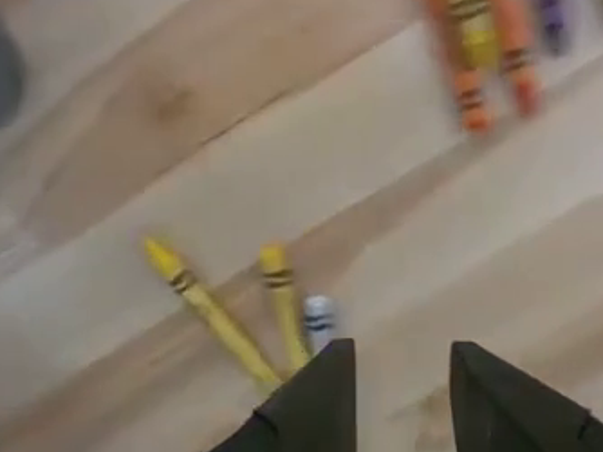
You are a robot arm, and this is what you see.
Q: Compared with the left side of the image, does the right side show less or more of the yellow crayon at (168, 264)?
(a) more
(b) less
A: (b) less
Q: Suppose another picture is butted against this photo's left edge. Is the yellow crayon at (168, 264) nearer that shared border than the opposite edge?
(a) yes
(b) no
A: (a) yes
